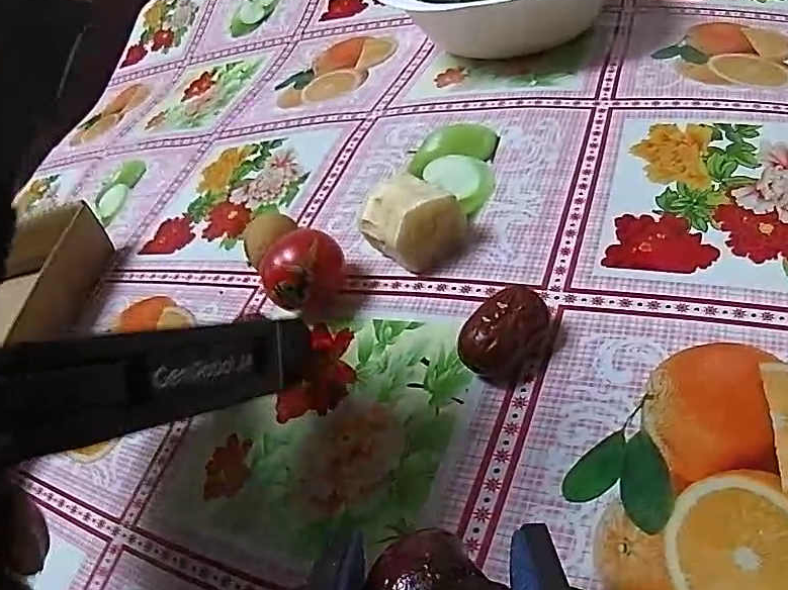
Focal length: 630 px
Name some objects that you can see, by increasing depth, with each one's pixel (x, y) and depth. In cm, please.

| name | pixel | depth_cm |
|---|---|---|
| small brown fruit | [510, 331] | 18.4 |
| small brown fruit | [264, 228] | 24.2 |

